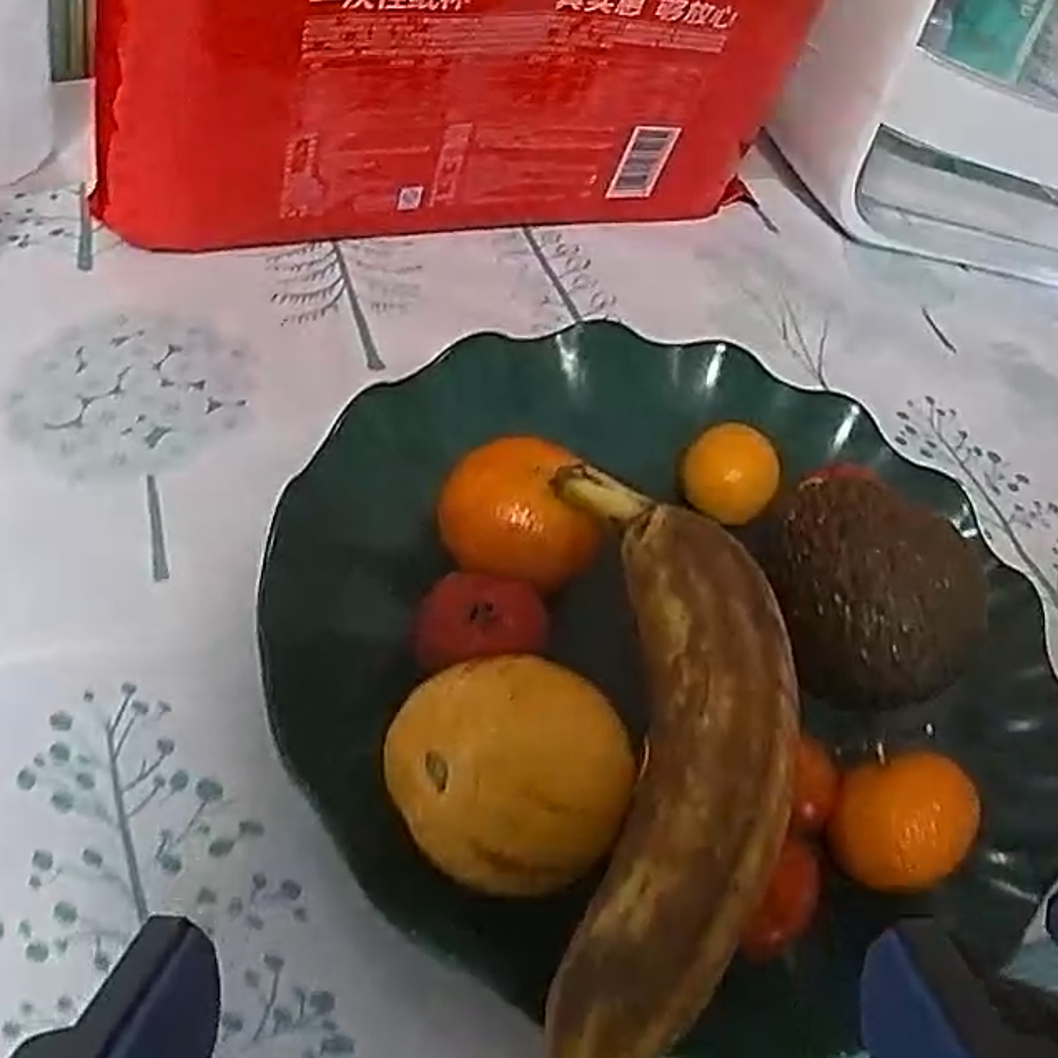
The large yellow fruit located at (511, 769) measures 5.1 cm across.
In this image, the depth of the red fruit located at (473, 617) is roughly 25.4 cm.
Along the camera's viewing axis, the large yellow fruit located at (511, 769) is 21.0 cm out.
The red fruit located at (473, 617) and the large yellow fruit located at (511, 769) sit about 5.6 cm from each other.
